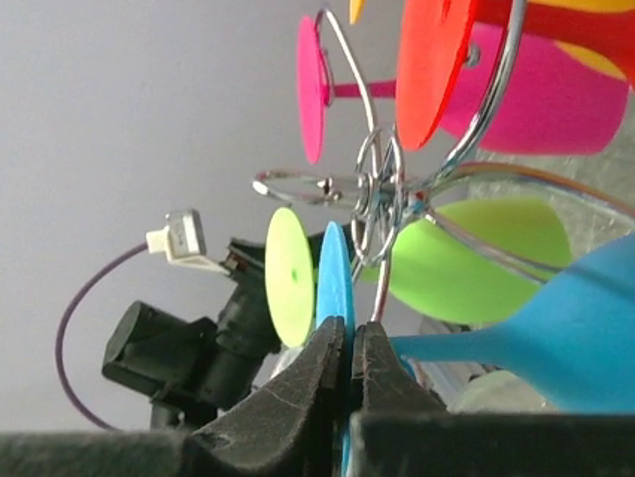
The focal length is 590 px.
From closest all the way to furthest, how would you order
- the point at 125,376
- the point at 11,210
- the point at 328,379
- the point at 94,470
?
the point at 94,470 → the point at 328,379 → the point at 125,376 → the point at 11,210

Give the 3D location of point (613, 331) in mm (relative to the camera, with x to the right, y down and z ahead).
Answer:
(86, 27, 161)

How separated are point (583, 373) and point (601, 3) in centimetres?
13.9

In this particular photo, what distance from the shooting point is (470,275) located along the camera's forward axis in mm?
326

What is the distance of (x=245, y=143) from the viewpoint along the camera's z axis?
0.80 metres

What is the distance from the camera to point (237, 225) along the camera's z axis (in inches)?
32.76

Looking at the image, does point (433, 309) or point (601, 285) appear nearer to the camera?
point (601, 285)

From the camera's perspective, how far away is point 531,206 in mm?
347

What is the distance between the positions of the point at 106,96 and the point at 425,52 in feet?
2.24

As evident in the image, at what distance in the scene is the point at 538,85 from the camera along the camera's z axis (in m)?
0.29

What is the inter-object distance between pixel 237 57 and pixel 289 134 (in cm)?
11.8

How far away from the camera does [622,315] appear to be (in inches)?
6.36

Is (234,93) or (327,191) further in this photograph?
(234,93)

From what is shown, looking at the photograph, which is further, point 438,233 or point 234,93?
point 234,93

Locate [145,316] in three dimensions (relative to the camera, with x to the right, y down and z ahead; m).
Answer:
(-0.142, 0.065, 0.501)

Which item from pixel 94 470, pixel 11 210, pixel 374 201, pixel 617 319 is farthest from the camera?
pixel 11 210

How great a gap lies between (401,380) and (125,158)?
0.74m

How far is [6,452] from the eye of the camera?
3.5 centimetres

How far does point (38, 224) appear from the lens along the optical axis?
78.5 cm

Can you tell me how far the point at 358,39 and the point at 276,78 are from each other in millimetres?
121

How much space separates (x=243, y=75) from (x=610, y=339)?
683 mm

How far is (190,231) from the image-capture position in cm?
52.8

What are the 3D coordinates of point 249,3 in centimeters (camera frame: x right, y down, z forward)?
(-8.3, -29.3, 75.2)
